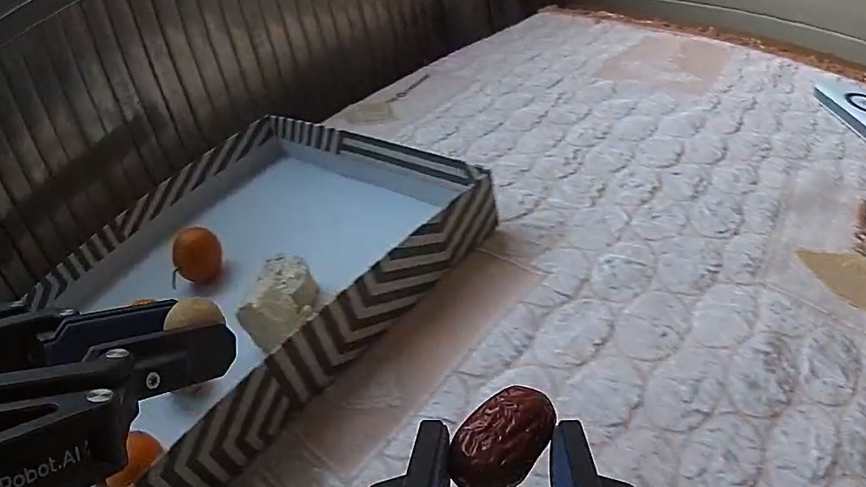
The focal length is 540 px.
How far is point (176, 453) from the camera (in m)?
0.169
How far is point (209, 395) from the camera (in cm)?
23.1
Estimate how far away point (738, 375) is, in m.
0.204
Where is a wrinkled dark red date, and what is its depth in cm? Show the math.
Pixel: (507, 432)
Opposite edges: (468, 417), (534, 462)
Size in the image = √((534 - 468)² + (462 - 417)²) = 80 px
Physical size ≈ 1.8 cm
Depth = focal length · physical size / size in the image = 540 · 1.8 / 80 = 12.2 cm
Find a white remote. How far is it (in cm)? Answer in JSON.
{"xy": [855, 103], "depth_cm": 33.7}
